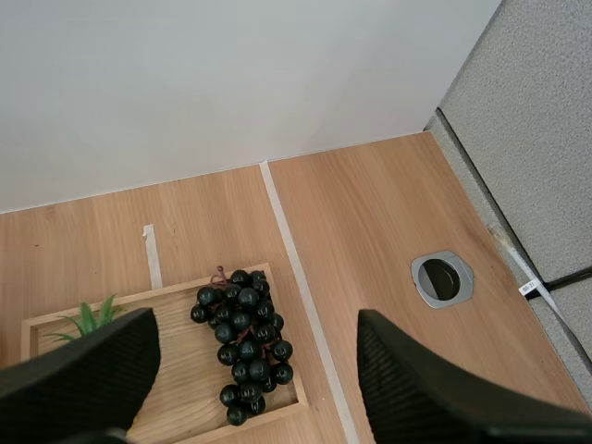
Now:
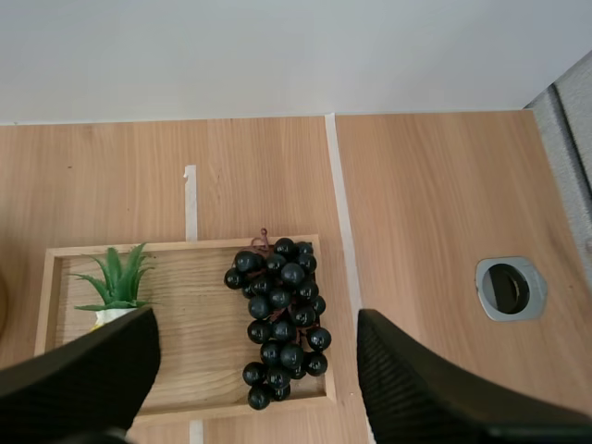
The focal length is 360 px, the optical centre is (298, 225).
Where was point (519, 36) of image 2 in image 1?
[393, 78]
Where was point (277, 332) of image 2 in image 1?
[244, 351]
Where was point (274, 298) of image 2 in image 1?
[235, 321]
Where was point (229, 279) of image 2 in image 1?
[195, 315]
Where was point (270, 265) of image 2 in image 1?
[229, 295]
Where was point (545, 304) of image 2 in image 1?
[474, 286]
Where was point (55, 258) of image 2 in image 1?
[31, 327]
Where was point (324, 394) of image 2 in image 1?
[296, 401]
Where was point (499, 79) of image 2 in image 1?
[393, 111]
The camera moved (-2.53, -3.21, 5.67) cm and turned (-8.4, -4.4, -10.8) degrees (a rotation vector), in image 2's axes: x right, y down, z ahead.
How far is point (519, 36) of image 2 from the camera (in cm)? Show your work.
In image 1: (393, 78)
Lens distortion: small
With the camera's turn undone = (393, 78) rotated by (8.4, 4.4, 10.8) degrees = (465, 33)
Parallax in x = 465 - 519 = -54 px
Pixels from centre = 465 - 298 = 167 px
Depth = (focal length * move right - pixels from centre * move ahead) / parallax = (360 * (-2.53) - 167 * 5.67) / (-54) = (-910.8 - 946.89) / (-54) = -1857.69 / (-54) = 34.4 cm
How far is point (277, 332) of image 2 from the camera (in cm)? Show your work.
In image 1: (244, 351)
Lens distortion: small
With the camera's turn undone = (244, 351) rotated by (8.4, 4.4, 10.8) degrees = (257, 285)
Parallax in y = 285 - 332 = -47 px
Pixels from centre = 285 - 225 = 60 px
Depth = (focal length * move down - pixels from centre * move ahead) / parallax = (360 * (-3.21) - 60 * 5.67) / (-47) = (-1155.6 - 340.2) / (-47) = -1495.8 / (-47) = 31.8 cm
